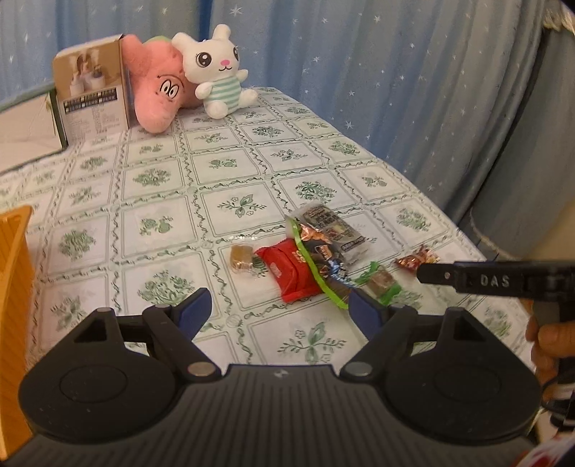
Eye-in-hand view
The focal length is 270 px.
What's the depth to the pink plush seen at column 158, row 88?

The photo places the pink plush seen at column 158, row 88 at a depth of 409 mm.

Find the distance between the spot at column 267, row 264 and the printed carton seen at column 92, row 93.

Between the spot at column 267, row 264 and the printed carton seen at column 92, row 93, the distance is 439 mm.

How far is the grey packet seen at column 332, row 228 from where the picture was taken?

The grey packet seen at column 332, row 228 is at a depth of 271 mm.

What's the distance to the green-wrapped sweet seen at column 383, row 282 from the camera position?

Along the camera's viewing axis, the green-wrapped sweet seen at column 383, row 282 is 236 mm out.

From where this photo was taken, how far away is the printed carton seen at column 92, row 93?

The scene depth at the printed carton seen at column 92, row 93 is 349 mm.

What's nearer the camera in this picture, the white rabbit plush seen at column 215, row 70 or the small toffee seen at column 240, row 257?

Of the white rabbit plush seen at column 215, row 70 and the small toffee seen at column 240, row 257, the shallower in depth is the small toffee.

